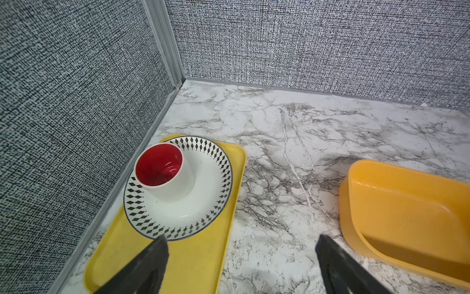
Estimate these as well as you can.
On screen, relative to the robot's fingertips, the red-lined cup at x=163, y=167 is higher.
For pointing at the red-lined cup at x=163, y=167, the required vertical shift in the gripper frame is down.
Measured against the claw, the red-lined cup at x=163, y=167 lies left.
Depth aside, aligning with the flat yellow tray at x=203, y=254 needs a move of 6.3 cm left and 18.6 cm down.
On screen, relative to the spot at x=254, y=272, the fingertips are higher.
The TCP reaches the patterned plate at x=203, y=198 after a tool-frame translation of 7.2 cm left, 13.9 cm down and 18.6 cm forward.
